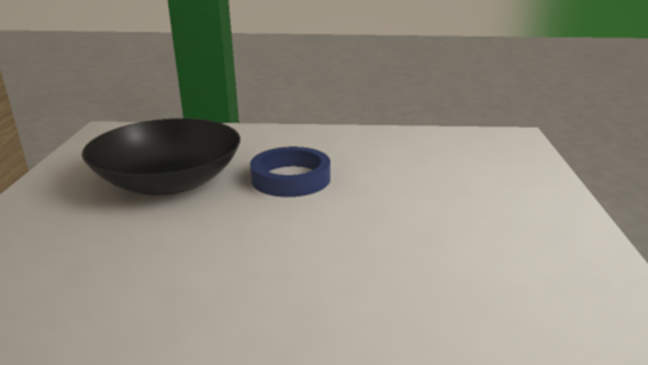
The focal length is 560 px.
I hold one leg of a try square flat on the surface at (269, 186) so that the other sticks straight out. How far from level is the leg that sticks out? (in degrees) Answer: 0
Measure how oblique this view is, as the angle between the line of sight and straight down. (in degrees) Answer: 64
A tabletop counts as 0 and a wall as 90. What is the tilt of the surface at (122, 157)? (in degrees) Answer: 44
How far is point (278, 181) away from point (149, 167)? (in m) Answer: 0.188
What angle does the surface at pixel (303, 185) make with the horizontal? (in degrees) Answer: 90
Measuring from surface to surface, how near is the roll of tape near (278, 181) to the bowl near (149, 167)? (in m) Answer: 0.021
